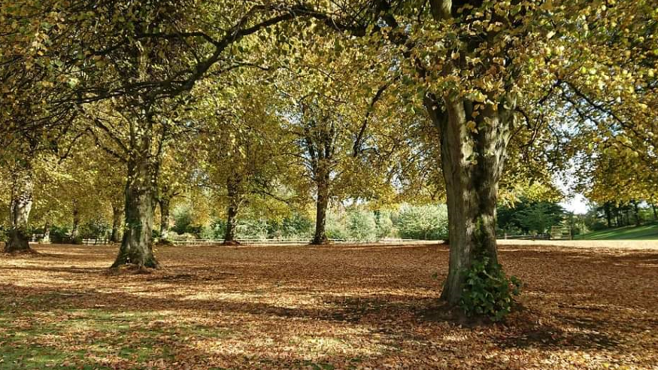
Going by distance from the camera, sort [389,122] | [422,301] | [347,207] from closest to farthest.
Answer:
[422,301]
[389,122]
[347,207]

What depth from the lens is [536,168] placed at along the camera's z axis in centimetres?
1535

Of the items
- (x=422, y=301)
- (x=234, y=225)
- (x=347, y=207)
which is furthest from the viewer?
(x=234, y=225)

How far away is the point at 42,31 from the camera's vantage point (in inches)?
231

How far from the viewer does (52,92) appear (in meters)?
7.05

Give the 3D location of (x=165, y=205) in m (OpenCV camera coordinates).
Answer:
(-13.40, 1.70, 33.34)

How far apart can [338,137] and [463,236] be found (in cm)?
2013

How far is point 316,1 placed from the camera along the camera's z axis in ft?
27.0

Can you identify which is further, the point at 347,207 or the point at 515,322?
the point at 347,207

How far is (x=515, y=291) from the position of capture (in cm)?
736

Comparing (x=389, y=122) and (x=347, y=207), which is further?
(x=347, y=207)

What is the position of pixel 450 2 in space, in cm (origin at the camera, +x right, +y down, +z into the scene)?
(226, -337, 747)

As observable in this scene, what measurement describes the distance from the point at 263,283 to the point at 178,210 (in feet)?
138

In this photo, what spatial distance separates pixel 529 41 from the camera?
5.33 m

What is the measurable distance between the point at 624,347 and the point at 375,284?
6.69 metres

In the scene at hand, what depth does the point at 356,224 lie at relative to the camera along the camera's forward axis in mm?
51518

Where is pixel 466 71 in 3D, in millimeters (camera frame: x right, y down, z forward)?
(1829, -1503, 5360)

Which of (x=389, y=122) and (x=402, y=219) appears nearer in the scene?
(x=389, y=122)

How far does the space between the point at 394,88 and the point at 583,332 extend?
17.6 ft

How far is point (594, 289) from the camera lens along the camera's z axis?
10888mm

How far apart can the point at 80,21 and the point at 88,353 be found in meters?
5.53

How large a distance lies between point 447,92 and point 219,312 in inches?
256

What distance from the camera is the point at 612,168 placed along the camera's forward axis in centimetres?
1676
